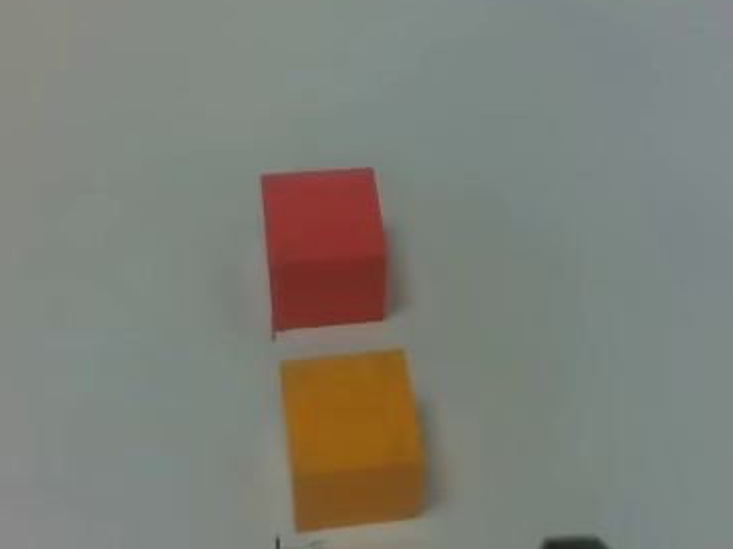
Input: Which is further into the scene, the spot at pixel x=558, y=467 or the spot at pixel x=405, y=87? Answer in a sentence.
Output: Between the spot at pixel x=558, y=467 and the spot at pixel x=405, y=87, the one lying at greater depth is the spot at pixel x=405, y=87.
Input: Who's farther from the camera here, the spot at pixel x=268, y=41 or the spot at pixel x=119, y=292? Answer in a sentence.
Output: As for the spot at pixel x=268, y=41 and the spot at pixel x=119, y=292, the farther away is the spot at pixel x=268, y=41.
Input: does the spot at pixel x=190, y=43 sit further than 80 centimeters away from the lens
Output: No.
